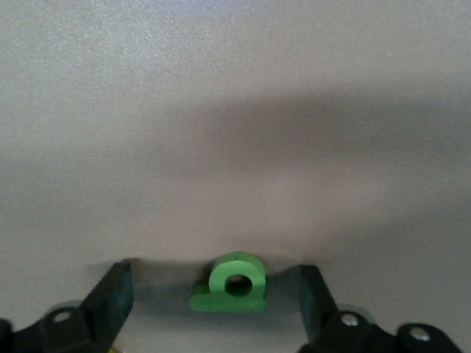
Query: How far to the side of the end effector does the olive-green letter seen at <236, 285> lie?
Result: right: 9 mm
